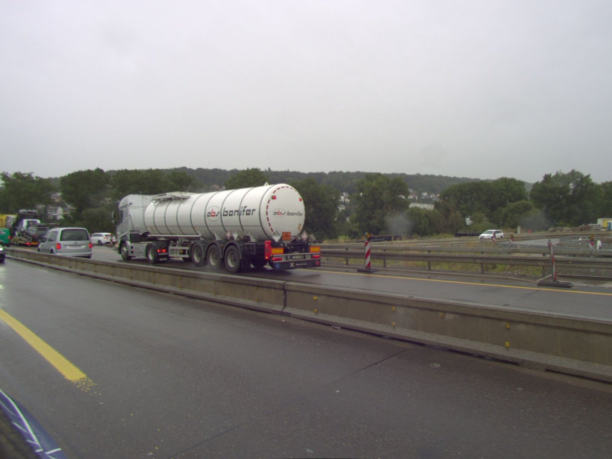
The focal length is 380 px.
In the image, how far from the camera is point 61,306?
8.21 metres

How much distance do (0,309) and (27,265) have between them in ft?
47.3

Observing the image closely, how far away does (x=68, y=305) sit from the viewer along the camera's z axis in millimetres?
8421

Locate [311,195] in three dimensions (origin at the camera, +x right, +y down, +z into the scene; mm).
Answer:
(238, -1260, 14419)

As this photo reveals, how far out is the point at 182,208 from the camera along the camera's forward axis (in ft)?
58.7

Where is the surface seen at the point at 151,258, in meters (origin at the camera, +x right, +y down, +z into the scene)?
(-7.79, 1.41, 19.76)

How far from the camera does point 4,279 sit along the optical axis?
13430 mm

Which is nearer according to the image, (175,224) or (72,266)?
(72,266)

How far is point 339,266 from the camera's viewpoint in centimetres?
1641

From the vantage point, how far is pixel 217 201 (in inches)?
626

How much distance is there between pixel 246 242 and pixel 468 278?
774 centimetres

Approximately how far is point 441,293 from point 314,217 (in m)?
6.44

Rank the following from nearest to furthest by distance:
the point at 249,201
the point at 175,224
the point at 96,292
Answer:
the point at 96,292 < the point at 249,201 < the point at 175,224

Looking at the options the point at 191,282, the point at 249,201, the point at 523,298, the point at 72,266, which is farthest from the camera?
the point at 72,266

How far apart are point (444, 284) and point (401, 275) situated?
2.89 m

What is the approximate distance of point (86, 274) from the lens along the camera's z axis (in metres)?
14.0

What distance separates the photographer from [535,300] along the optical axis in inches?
469

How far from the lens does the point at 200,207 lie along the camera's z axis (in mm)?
16771

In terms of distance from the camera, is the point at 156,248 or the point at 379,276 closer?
the point at 379,276

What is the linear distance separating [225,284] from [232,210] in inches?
286

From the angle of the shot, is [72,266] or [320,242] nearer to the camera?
[320,242]

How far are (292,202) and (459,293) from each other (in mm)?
6600

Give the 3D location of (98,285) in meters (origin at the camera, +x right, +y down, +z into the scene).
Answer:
(-6.06, 1.60, 11.50)
